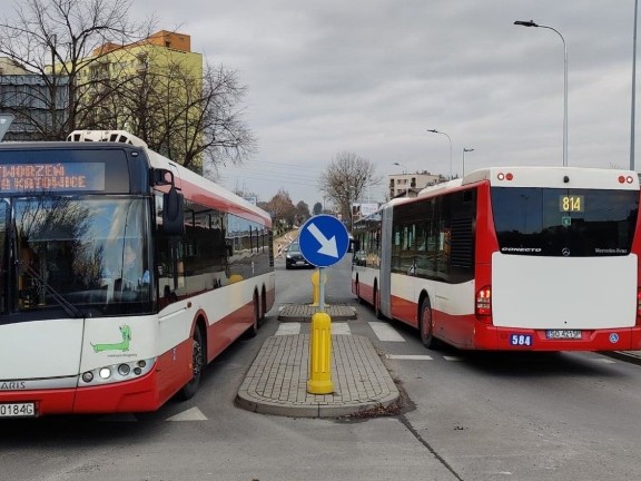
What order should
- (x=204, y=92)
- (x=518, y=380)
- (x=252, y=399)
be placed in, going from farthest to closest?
(x=204, y=92)
(x=518, y=380)
(x=252, y=399)

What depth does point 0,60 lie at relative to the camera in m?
21.3

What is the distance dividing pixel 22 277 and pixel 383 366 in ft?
18.7

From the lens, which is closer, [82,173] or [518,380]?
[82,173]

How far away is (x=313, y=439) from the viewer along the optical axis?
6.68 metres

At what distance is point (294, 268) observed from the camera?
4682cm

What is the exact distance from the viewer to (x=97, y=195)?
6.28 metres

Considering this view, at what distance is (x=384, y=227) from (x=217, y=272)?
23.9 feet

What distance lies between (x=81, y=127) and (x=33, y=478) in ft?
54.8

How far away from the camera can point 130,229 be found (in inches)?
248

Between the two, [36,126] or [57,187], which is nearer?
[57,187]

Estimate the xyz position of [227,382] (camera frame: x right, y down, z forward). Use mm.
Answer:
(-1249, 1907, 9600)

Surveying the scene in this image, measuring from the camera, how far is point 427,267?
1248cm

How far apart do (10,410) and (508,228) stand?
6.68 meters

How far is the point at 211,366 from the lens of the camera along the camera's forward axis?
1091 cm

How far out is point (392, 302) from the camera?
15937mm

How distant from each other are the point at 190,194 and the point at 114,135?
1.42 m

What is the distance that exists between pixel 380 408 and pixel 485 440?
139 centimetres

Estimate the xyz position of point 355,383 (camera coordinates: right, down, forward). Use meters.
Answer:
(0.43, 1.78, 8.98)

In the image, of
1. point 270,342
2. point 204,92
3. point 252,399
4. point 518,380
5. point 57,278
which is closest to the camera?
point 57,278

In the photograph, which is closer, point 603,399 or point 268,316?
point 603,399

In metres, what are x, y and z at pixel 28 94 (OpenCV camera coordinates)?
(-8.45, -4.24, 20.36)

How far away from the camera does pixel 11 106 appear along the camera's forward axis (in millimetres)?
21310
